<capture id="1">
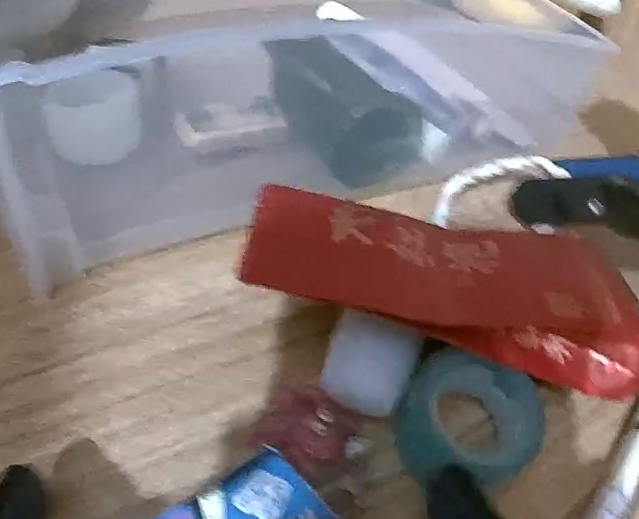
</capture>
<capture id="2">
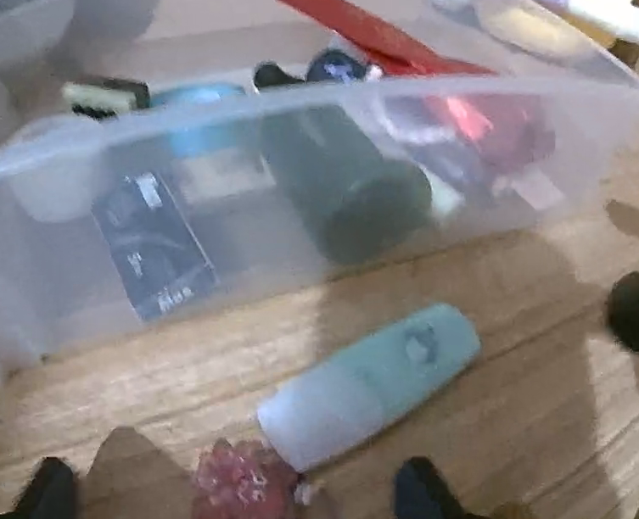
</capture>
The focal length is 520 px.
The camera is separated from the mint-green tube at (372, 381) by 135 millimetres.
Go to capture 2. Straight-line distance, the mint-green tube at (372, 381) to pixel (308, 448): 25 millimetres.
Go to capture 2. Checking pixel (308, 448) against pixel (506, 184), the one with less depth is pixel (308, 448).
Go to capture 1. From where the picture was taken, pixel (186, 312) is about 152 millimetres away.
